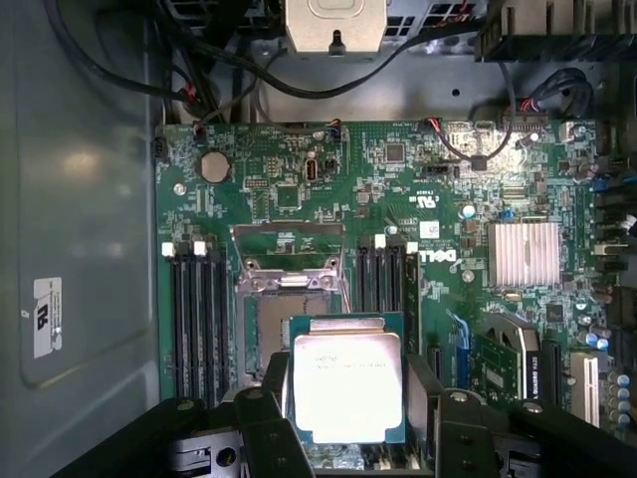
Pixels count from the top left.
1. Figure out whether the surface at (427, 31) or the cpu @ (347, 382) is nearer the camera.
the cpu @ (347, 382)
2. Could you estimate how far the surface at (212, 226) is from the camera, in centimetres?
26.8 cm
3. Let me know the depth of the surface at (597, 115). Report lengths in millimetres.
276 mm
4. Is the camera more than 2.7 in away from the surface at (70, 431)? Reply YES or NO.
YES
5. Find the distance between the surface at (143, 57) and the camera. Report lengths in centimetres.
25.7 cm
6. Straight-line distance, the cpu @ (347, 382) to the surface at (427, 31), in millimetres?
228 mm
